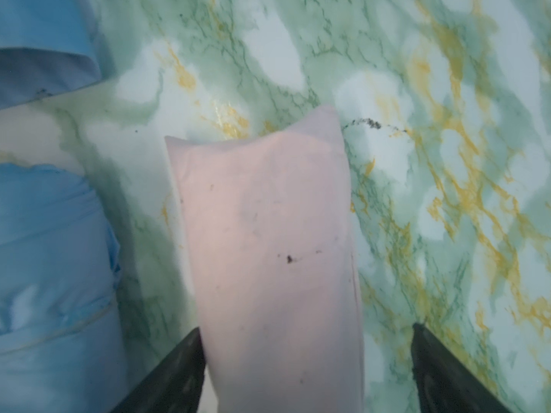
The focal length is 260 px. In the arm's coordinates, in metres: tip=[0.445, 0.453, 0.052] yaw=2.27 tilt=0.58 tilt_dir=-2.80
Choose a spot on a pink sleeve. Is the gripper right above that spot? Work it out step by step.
Pink sleeve: pixel (262, 225)
Spot straight below the gripper: (303, 341)
Error right in the image ≈ -0.016 m
Error up in the image ≈ 0.041 m
Image right, in the arm's axes = (cos(yaw), sin(yaw)) = (cos(2.27), sin(2.27)) = (-0.644, 0.765)
Image up, in the arm's axes = (-sin(yaw), cos(yaw)) = (-0.765, -0.644)
Move = error right × image right + error up × image up = -0.016 × (-0.644, 0.765) + 0.041 × (-0.765, -0.644) = (-0.021, -0.039) m
New position = tip + move = (0.445, 0.453) + (-0.021, -0.039) = (0.424, 0.414) m
Length of the move = √((-0.021)² + (-0.039)²) = 0.044 m
Lined up (within 0.02 m)? 0.044 ≥ 0.02, so no
